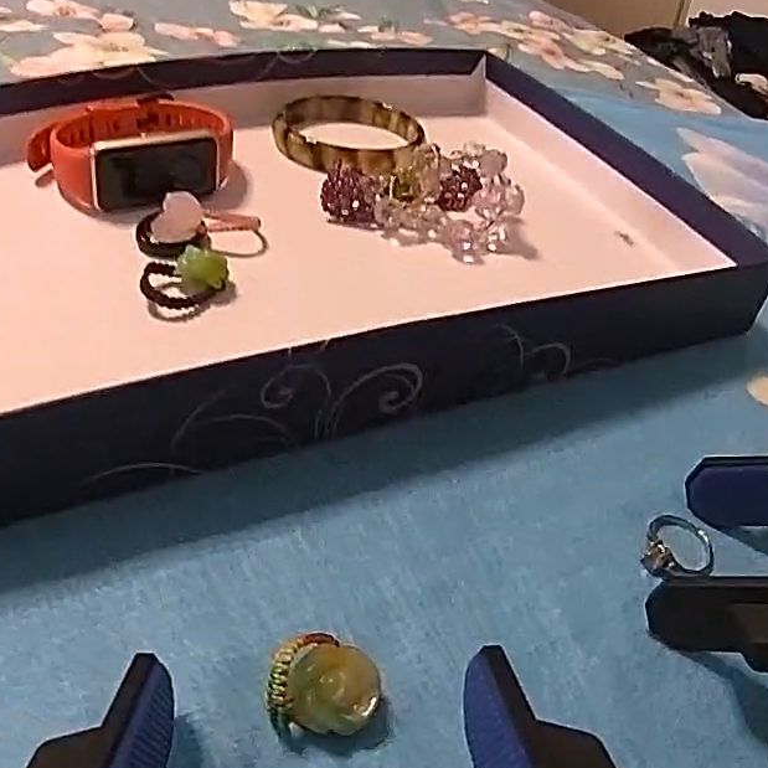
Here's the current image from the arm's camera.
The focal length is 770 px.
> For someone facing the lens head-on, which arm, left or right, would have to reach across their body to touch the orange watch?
left
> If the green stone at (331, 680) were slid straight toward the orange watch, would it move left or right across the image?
left
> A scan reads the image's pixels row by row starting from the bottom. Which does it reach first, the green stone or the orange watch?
the green stone
